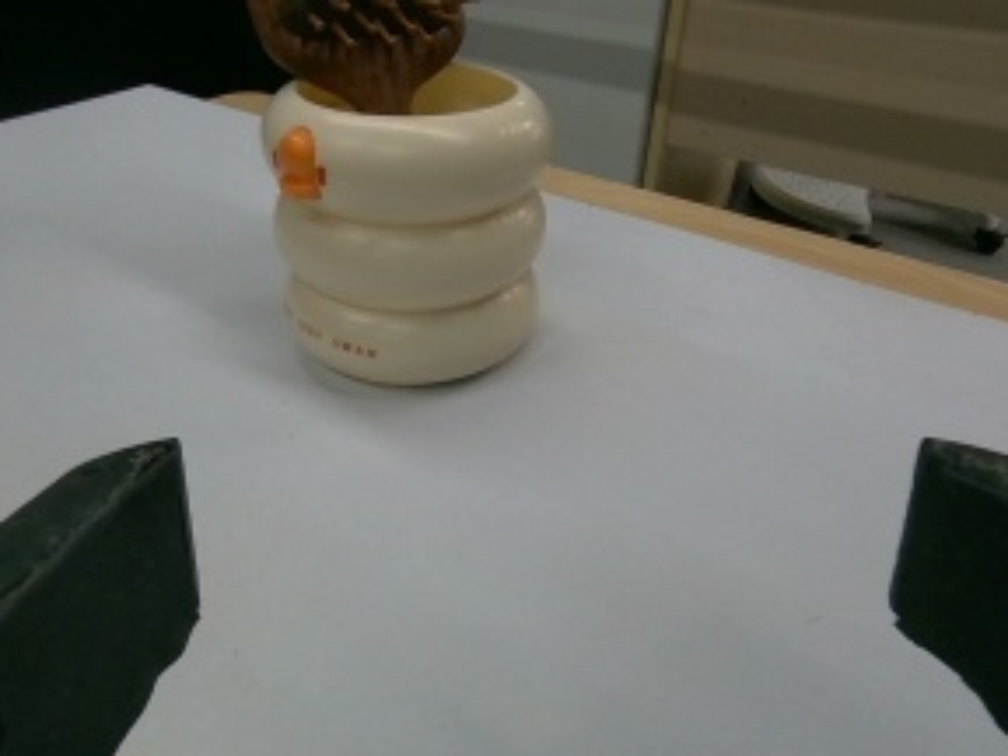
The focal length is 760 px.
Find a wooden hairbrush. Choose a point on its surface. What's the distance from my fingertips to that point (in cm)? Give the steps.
Where the fingertips would meet: pixel (534, 478), depth: about 11.2 cm
Wooden hairbrush: pixel (365, 47), depth: about 25.8 cm
Forward = object depth - fingertip depth = 25.8 - 11.2 = 14.6 cm
Right of the fingertips: about -4.6 cm
Down from the fingertips: about -13.6 cm
Straight-line distance = sqrt(forward^2 + right^2 + down^2) = sqrt(14.6^2 + (-4.6)^2 + (-13.6)^2) = 20.5 cm
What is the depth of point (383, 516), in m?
0.24
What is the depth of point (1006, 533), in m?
0.08
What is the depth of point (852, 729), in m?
0.18
